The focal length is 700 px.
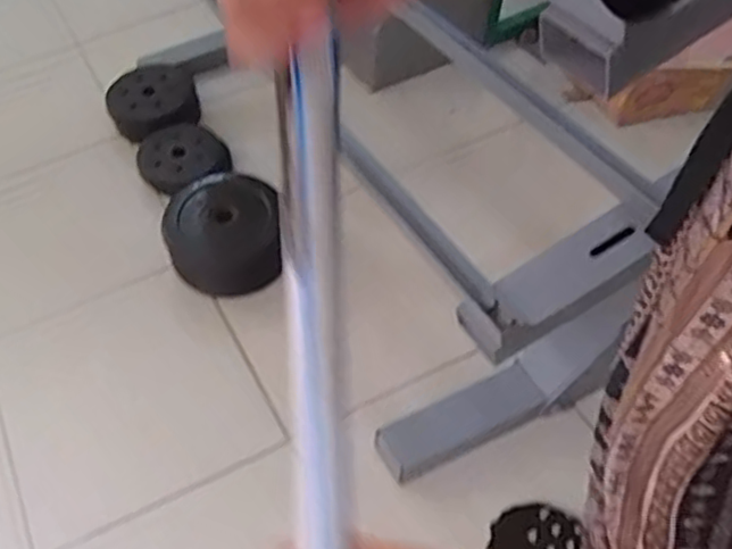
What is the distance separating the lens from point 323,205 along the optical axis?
0.23 meters

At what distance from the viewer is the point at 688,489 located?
0.75m

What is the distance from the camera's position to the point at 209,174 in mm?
1228

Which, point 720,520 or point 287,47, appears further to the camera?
point 720,520

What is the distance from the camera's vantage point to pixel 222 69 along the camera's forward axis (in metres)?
1.49

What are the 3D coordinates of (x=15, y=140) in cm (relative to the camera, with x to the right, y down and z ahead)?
(-80.1, -30.6, 145.6)

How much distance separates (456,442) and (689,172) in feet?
1.81

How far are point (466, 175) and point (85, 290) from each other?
816 mm

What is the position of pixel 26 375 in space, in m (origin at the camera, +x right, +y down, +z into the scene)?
(-0.596, 0.179, 1.142)

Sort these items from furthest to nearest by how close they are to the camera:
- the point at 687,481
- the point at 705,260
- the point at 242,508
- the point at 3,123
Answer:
the point at 3,123
the point at 242,508
the point at 687,481
the point at 705,260

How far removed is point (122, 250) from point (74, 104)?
19.02 inches

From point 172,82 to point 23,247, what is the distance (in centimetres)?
47.9

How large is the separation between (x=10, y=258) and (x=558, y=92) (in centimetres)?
114.2

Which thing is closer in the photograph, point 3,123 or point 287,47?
point 287,47

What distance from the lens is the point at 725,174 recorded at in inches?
21.05

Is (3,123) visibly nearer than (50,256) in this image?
No

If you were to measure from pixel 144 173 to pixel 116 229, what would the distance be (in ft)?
0.46

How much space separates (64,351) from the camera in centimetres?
117.1

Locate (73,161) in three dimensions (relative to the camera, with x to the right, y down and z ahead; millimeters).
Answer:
(-624, -239, 1383)

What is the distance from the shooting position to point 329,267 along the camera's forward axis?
0.24 metres

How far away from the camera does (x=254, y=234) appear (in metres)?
1.15

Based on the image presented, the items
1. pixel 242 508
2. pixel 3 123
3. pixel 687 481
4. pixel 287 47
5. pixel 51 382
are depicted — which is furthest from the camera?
pixel 3 123

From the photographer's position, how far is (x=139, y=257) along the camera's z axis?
4.036 feet
